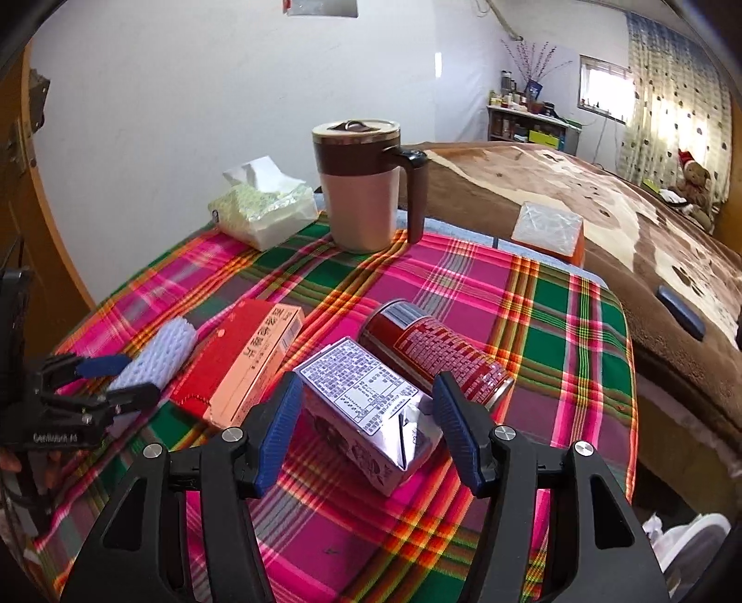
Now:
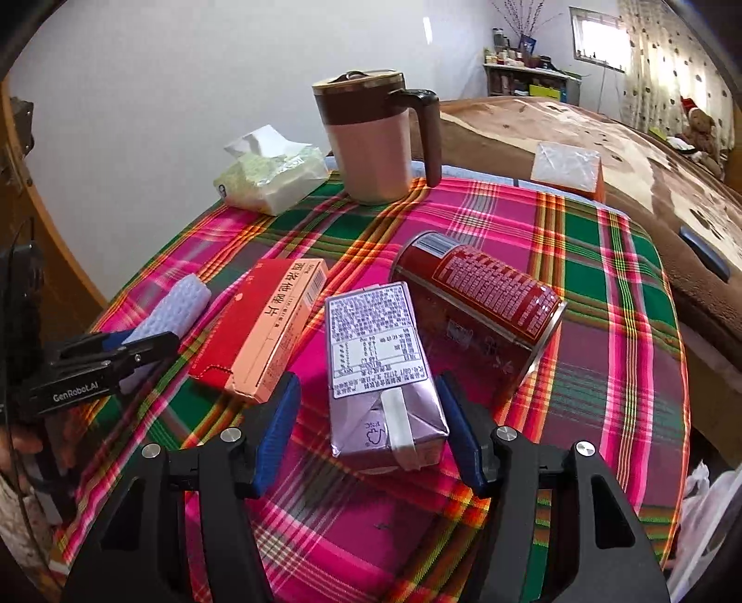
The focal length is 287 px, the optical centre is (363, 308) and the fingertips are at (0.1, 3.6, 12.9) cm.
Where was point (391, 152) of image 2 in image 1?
[378, 207]
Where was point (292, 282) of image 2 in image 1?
[271, 327]
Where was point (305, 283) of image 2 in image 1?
[282, 330]
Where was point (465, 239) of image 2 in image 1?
[435, 301]
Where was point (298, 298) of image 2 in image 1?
[275, 344]
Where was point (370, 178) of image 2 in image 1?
[355, 229]
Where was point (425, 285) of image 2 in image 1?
[386, 352]
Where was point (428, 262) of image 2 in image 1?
[392, 331]
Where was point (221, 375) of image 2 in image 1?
[200, 405]
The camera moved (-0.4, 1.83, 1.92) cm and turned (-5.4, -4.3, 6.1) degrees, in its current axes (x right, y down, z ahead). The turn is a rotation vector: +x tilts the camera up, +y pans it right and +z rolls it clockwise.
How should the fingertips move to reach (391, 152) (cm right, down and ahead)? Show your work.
Match in image 1: (378, 207)
Lens distortion: too large to triangulate
Depth ≈ 23.7 cm
Right of the camera ≈ 2.6 cm
Down from the camera ≈ -14.5 cm
From the fingertips = (right, down, depth) - fingertips = (2.6, -14.5, 23.7) - (0.1, 3.6, 12.9) = (2.5, -18.1, 10.8) cm
Is that point where the fingertips would close? no
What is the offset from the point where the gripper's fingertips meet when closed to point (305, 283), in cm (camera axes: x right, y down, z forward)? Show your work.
Match in image 1: (282, 330)
Lens distortion: small
Without the rotation = (282, 330) rotated by (5.4, 4.3, -6.1) degrees = (306, 310)
Disparity in y = 310 - 283 = 27 px
Pixels from centre = 310 - 308 = 2 px
Depth = (focal length * move down - pixels from centre * move ahead) / disparity = (287 * 1.83 - 2 * 1.92) / 27 = (525.21 - 3.84) / 27 = 521.37 / 27 = 19.3 cm
Right of the camera = (x - centre x) * depth / focal length = (305 - 363) * 19.3 / 287 = -3.9 cm
Down from the camera = (y - centre y) * depth / focal length = (283 - 308) * 19.3 / 287 = -1.7 cm
From the fingertips = (right, down, depth) - fingertips = (-3.9, -1.7, 19.3) - (0.1, 3.6, 12.9) = (-4.0, -5.3, 6.4) cm
Is that point where the fingertips would close? no
